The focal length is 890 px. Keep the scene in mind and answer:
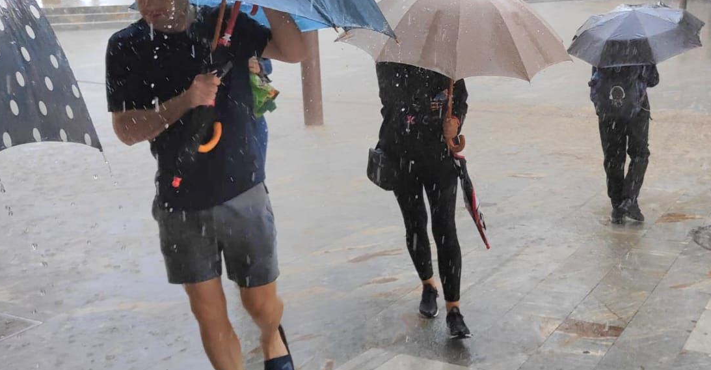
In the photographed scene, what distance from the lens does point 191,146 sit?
3.17m

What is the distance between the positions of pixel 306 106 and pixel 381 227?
13.1 feet

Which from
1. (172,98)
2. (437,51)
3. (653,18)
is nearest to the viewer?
(172,98)

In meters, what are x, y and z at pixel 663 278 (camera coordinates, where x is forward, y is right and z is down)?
(5.11, 1.80, 0.55)

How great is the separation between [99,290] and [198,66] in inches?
104

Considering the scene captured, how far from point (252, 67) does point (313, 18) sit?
0.60 m

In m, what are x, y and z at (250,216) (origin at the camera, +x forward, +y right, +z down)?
(3.29, -0.38, 0.12)

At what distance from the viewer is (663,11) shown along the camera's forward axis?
6.02 m

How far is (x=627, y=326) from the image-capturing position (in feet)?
14.7

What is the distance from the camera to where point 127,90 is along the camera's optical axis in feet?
10.4

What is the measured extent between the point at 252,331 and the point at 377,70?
1.52m

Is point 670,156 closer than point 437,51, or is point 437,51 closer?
point 437,51

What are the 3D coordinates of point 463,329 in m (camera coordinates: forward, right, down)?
(4.40, 0.54, 0.72)

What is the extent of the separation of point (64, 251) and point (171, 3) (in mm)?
3486

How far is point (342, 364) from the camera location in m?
4.25

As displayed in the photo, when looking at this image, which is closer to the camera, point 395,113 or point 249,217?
point 249,217

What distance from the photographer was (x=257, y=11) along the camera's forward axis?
3450 millimetres

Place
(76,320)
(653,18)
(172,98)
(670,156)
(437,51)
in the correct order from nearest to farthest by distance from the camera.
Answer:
(172,98)
(437,51)
(76,320)
(653,18)
(670,156)

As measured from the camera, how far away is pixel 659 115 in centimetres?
991

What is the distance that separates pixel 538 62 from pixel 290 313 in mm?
1953

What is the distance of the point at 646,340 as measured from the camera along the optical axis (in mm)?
4294

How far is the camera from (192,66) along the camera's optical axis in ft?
10.5

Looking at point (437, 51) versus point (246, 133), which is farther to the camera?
point (437, 51)
